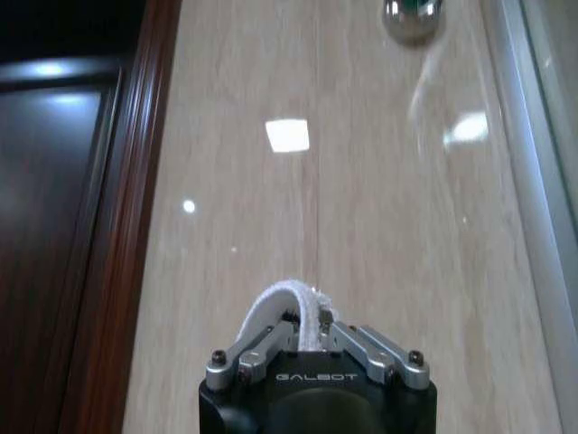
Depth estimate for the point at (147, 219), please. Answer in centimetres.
Approximately 43.7 centimeters.
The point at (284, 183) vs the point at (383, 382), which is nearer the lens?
The point at (383, 382).
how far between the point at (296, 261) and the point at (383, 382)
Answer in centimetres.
Approximately 26.4 centimeters.
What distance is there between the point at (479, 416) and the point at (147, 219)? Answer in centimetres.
Approximately 45.6 centimeters.
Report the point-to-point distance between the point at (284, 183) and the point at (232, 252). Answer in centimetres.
Approximately 10.3 centimeters.
